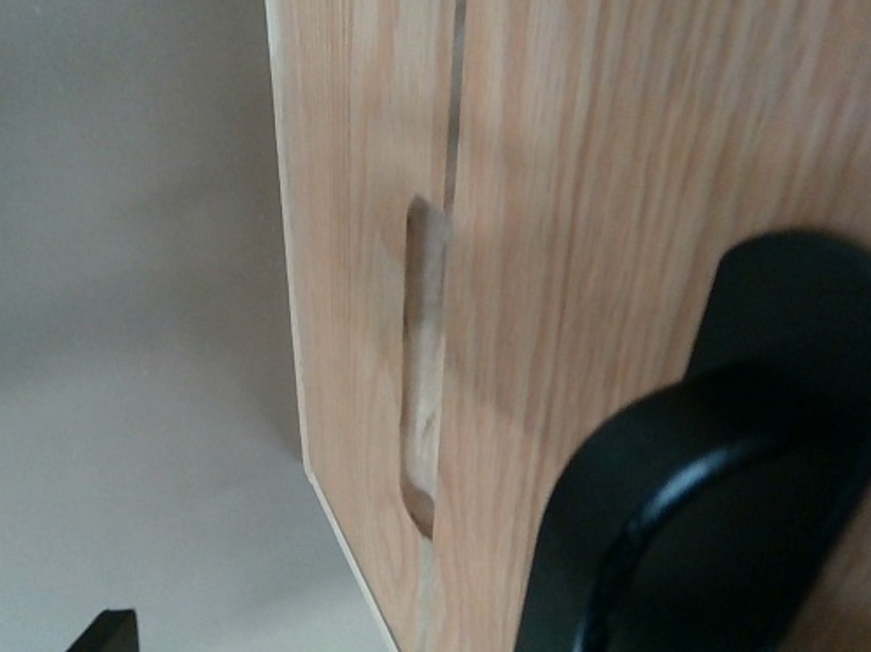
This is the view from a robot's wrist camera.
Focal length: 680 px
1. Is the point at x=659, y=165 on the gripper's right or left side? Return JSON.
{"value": "right"}
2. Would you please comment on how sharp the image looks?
The image is somewhat soft and grainy, without crisp fine detail.
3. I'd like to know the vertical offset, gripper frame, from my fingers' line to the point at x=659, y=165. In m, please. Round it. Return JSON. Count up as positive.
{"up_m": 0.09}
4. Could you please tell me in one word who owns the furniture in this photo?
Unknown
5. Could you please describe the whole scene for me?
A light wooden surface with visible grain fills much of the view, with a narrow seam and an elongated, rounded cutout along it. A plain grey surface lies on the left. A glossy black curved object covers the lower right, and a small dark tip shows at the lower left edge.
